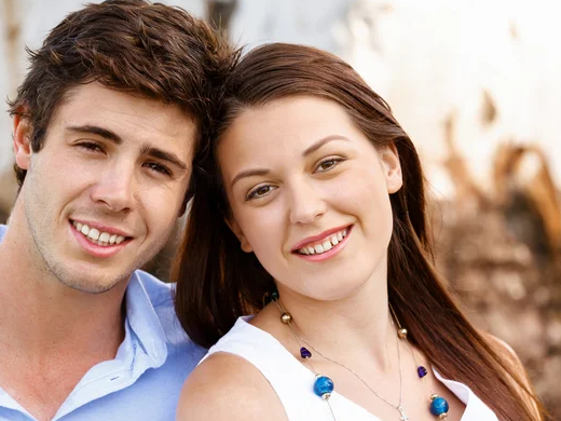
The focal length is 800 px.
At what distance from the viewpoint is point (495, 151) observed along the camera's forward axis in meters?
4.95

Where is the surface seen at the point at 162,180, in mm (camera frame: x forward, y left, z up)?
(2437, 362, 91)

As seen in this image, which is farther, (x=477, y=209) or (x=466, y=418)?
(x=477, y=209)

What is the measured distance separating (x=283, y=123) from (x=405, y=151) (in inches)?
23.6

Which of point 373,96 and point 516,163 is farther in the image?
point 516,163

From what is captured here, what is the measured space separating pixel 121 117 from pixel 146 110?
0.08 meters

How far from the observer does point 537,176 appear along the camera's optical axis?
5015 millimetres

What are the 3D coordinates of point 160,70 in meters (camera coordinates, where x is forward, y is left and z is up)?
(2.36, 0.36, 0.41)

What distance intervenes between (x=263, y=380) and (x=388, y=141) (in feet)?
2.84

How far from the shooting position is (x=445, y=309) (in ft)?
9.33

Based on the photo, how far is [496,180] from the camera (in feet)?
16.2

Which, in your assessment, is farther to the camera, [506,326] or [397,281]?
[506,326]

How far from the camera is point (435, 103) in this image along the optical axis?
15.6ft

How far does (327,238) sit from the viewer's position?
2.28 meters

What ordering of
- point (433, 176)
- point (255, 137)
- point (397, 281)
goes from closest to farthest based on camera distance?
point (255, 137) < point (397, 281) < point (433, 176)

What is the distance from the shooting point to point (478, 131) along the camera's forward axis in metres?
4.91

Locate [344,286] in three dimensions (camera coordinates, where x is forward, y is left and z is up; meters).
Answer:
(2.32, -0.19, -0.22)

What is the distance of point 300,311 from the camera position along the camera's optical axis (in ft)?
8.16

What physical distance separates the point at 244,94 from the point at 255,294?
2.43 feet

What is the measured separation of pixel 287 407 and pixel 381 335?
1.65 ft

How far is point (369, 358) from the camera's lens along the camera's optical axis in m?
2.50

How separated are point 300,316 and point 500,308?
2726 mm

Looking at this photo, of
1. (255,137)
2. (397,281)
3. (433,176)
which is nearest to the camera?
(255,137)
